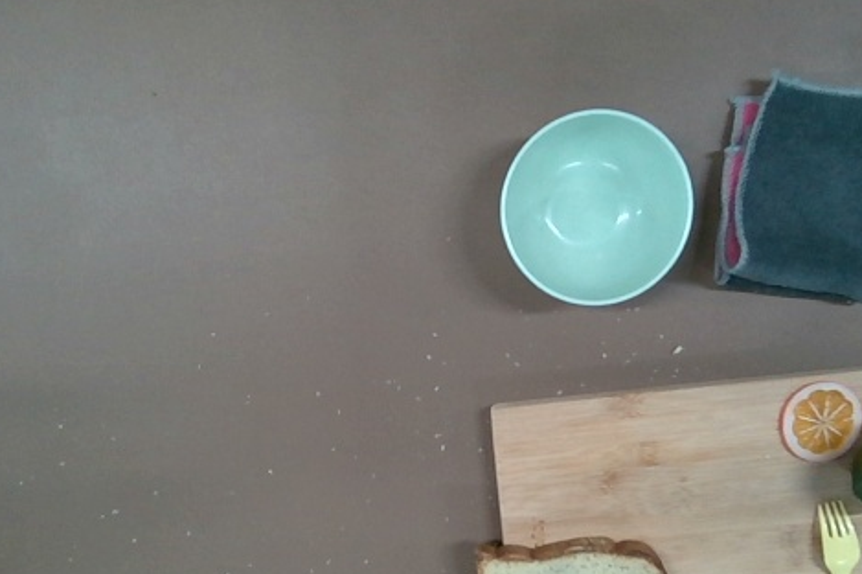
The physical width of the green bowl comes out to 11.9 cm.
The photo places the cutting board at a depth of 51.5 cm.
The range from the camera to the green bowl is 47.5 cm.
